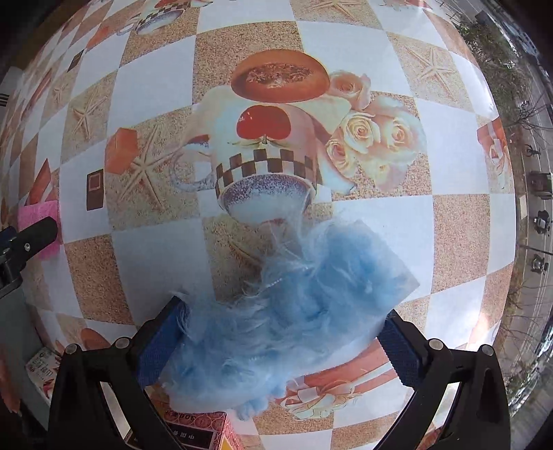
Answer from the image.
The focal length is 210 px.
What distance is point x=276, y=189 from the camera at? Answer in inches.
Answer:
4.0 inches
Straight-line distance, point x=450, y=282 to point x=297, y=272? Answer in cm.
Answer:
11.2 centimetres
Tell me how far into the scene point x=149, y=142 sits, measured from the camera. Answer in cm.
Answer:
9.6 centimetres
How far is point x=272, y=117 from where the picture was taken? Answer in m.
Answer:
0.096 metres
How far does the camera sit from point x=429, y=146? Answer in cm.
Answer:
9.7 centimetres
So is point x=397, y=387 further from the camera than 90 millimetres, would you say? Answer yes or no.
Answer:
yes
